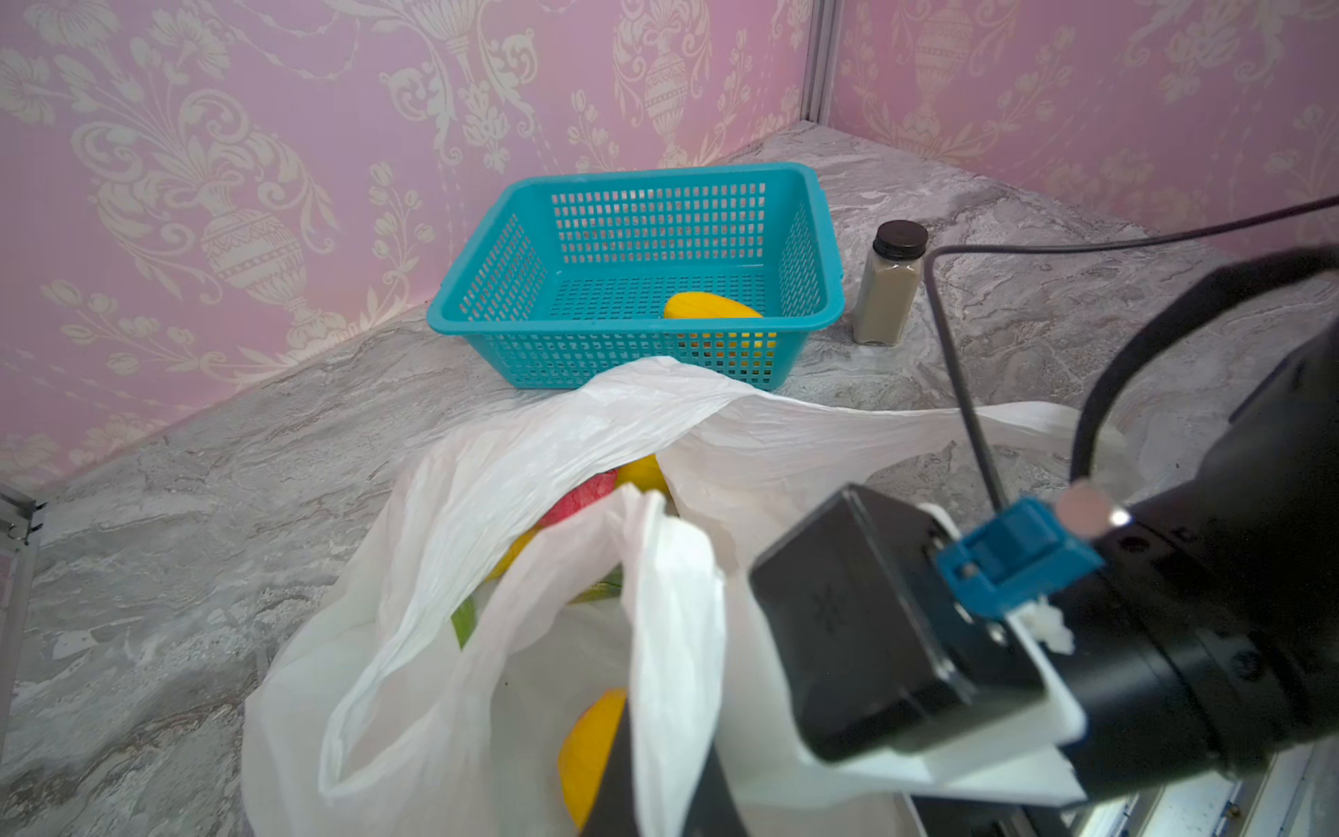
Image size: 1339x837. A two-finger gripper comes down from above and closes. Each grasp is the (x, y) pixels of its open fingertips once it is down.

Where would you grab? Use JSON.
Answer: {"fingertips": [[855, 266], [930, 266]]}

